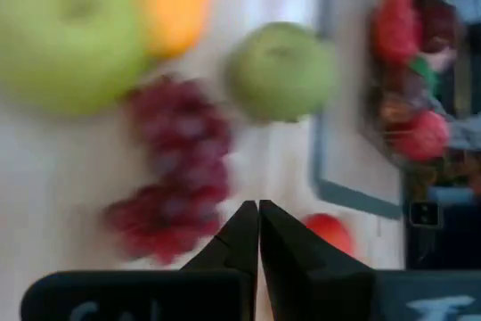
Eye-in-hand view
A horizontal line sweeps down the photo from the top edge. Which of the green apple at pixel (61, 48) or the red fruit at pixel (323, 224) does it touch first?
The green apple.
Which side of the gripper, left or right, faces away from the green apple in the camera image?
Right.
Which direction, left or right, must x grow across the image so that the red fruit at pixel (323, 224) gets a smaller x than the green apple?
Left.
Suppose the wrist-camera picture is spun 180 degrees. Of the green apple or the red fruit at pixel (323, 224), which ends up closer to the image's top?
The red fruit.
